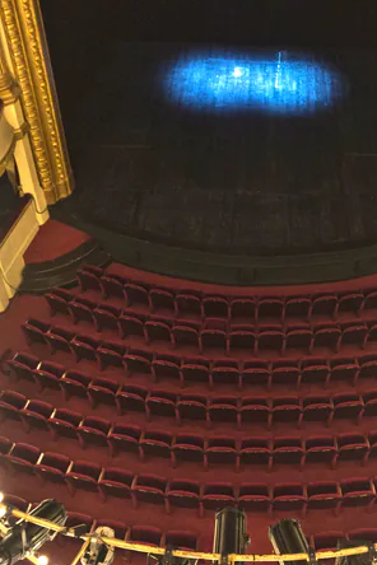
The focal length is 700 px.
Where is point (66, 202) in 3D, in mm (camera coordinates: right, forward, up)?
(-1240, 7273, 828)

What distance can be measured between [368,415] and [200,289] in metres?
2.00

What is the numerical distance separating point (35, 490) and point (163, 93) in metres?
4.57

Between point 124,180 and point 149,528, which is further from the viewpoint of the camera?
point 124,180

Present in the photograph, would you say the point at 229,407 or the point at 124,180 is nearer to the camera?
the point at 229,407

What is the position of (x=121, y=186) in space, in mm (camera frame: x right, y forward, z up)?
(-683, 7272, 1004)

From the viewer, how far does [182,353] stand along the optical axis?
21.6 ft

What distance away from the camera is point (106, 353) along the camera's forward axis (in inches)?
254

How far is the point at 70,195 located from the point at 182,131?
56.5 inches

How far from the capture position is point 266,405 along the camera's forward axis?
6.19 meters

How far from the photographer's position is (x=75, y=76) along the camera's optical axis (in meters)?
8.13

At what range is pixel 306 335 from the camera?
6.49 meters

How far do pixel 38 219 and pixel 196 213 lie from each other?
1.62 metres

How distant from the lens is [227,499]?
5687mm

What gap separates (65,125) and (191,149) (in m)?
1.43

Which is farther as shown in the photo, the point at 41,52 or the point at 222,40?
the point at 222,40

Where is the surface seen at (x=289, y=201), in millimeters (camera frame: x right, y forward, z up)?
(1043, 7084, 834)

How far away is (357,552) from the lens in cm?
320

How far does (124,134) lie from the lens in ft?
25.2

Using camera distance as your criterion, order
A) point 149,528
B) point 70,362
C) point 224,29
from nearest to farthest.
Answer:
point 149,528, point 70,362, point 224,29

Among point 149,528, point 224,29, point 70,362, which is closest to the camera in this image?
point 149,528

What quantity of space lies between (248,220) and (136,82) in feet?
8.08

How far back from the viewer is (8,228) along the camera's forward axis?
6.65 m
